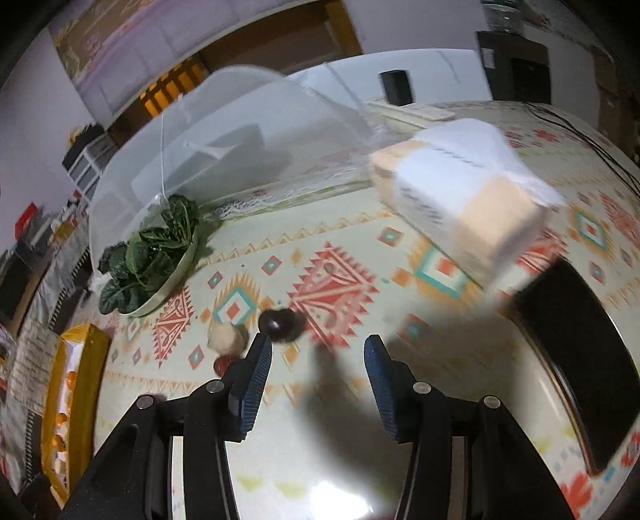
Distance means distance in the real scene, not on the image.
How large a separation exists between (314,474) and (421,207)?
0.191m

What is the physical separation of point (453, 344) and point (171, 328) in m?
0.266

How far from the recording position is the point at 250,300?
0.216 metres

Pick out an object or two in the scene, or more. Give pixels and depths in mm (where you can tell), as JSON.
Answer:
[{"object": "date", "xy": [222, 365]}, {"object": "chestnut", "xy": [277, 323], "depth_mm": 164}, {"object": "tissue pack", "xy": [460, 196], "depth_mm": 128}]

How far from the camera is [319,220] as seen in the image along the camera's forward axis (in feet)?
0.822

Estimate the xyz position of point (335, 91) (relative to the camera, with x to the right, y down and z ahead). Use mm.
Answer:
(56, -530, 559)

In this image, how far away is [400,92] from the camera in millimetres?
313

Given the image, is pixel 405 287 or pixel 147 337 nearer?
pixel 405 287

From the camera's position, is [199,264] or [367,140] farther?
[199,264]

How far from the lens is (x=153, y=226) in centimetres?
26.0

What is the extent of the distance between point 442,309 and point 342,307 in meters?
0.072

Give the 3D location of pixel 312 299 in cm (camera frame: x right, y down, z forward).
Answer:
(-0.3, 1.8, 19.4)

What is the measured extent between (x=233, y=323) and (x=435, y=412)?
18.3 centimetres

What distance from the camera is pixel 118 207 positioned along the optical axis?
0.388m

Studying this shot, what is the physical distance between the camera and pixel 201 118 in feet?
0.920

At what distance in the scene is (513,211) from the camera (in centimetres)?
10.5

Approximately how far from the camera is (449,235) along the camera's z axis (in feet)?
0.473

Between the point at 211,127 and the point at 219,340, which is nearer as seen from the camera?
the point at 219,340
